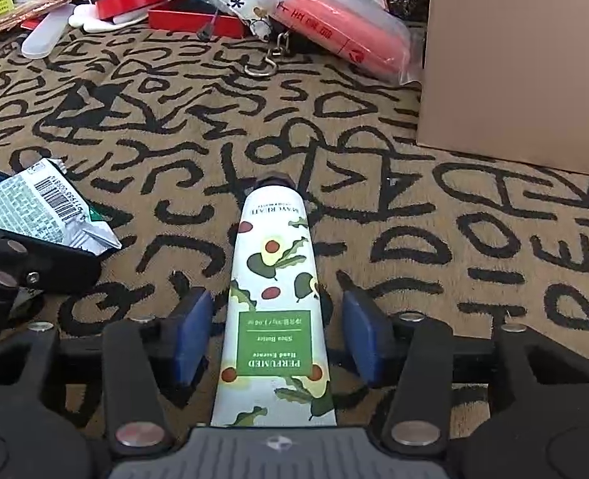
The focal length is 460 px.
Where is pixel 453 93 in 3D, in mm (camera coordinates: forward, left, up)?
(222, -82, 73)

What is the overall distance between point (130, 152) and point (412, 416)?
8.64 inches

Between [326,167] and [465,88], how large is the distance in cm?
8.2

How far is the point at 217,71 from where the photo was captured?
0.998ft

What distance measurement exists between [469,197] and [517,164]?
1.96 inches

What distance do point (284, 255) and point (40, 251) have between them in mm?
86

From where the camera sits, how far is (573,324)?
0.160 m

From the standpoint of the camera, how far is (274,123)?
25.7 centimetres

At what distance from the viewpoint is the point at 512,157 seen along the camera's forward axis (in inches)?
9.34

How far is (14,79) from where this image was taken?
12.62 inches

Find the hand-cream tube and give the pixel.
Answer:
(276, 312)

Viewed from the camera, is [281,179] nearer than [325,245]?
No

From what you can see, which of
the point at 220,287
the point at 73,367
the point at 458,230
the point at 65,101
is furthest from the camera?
the point at 65,101

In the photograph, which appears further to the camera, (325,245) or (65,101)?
(65,101)

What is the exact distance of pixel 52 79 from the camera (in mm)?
314

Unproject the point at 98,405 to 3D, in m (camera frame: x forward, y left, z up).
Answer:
(0.137, 0.063, -0.056)

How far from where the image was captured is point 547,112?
21.1cm

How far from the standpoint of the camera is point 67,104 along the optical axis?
0.281m
